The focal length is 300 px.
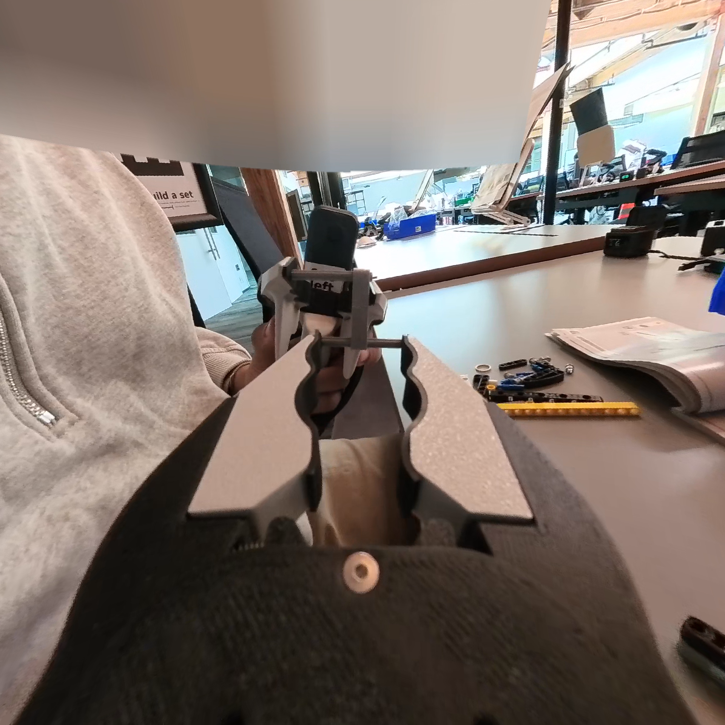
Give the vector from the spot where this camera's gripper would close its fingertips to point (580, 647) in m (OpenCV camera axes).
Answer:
(0.030, 0.054, -0.110)

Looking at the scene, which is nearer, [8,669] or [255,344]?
[8,669]

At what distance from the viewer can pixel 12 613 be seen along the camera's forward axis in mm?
98

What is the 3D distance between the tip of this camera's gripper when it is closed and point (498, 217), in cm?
134.3

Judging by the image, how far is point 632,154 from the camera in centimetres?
447.6

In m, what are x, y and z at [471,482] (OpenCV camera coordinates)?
(0.025, 0.027, 0.069)

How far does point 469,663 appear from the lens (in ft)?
0.134

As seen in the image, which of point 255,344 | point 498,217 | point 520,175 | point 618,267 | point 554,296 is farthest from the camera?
point 498,217

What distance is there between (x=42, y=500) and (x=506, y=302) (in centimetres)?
57.9

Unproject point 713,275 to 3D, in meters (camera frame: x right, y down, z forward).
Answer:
(0.536, -0.133, 0.464)

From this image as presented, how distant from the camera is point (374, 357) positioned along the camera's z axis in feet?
0.895

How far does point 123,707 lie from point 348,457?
0.952ft

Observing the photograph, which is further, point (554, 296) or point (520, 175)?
point (520, 175)

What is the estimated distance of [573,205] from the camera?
100.46 inches

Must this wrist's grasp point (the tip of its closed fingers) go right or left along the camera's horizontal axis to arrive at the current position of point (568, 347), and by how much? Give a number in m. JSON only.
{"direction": "right", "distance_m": 0.235}

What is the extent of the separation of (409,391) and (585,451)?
0.184m

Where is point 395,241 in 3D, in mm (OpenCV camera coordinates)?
(198, -719, 1802)

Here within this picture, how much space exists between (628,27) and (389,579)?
8.118m

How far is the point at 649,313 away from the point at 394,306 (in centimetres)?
39.3

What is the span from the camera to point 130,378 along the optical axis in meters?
0.188

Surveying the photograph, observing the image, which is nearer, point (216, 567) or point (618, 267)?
point (216, 567)

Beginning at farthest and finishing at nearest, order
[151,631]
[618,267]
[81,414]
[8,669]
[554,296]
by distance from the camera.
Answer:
[618,267] → [554,296] → [81,414] → [8,669] → [151,631]

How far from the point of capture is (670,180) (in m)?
1.927

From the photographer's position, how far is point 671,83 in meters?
4.497

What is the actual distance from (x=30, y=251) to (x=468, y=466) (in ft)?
0.708

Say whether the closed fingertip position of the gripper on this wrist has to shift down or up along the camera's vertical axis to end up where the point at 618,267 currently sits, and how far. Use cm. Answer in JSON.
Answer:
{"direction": "up", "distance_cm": 17.0}

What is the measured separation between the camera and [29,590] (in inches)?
4.12
